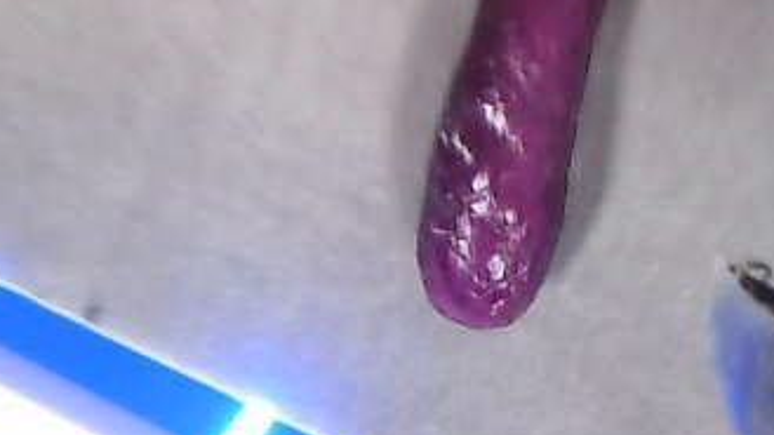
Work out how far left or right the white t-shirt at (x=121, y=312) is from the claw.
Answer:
white t-shirt not found
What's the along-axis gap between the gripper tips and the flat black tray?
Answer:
flat black tray not found
